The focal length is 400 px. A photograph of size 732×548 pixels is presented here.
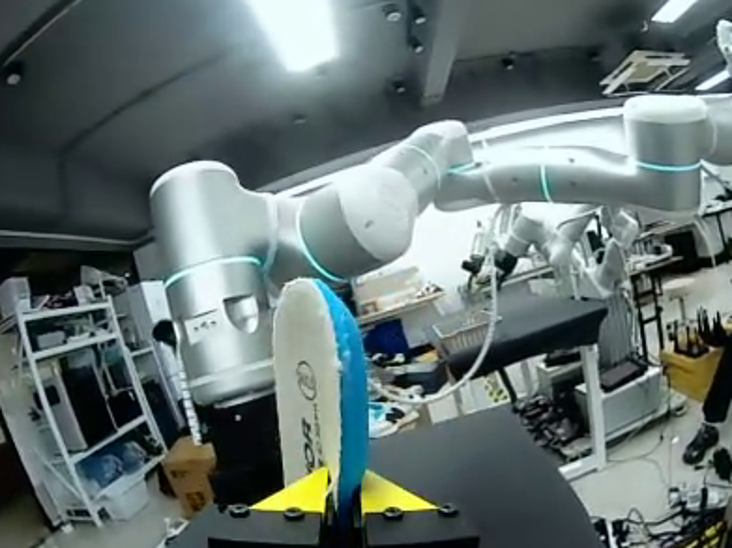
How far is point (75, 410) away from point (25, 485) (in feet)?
3.053

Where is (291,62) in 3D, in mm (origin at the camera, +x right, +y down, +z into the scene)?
(-417, -1263, 2071)

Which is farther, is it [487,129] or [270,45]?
[487,129]

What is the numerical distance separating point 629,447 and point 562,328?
0.812 m

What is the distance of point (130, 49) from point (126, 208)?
2595 millimetres

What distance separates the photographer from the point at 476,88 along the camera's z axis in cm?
444.8

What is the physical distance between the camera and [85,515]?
2136 millimetres

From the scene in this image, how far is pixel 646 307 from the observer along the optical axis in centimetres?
214.4

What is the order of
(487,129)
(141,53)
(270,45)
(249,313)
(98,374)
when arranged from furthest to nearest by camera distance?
1. (487,129)
2. (270,45)
3. (98,374)
4. (141,53)
5. (249,313)

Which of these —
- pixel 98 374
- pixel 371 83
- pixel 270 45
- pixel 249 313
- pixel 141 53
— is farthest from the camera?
pixel 371 83

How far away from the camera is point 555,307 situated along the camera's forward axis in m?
1.629

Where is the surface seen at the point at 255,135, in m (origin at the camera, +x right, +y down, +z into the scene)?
(-1.329, -1.747, 4.567)

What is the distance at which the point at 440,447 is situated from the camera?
70.2cm

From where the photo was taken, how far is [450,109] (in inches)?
177.19

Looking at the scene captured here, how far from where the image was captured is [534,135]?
4.585 m

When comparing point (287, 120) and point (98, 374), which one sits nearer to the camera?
point (98, 374)

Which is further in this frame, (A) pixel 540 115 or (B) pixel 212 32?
(A) pixel 540 115

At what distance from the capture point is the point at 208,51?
2773 millimetres

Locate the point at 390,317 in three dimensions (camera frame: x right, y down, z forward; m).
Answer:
(0.291, 0.509, 4.700)

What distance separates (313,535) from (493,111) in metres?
5.117

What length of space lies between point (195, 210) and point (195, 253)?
42mm

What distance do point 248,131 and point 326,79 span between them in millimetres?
1171

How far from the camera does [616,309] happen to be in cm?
173.4
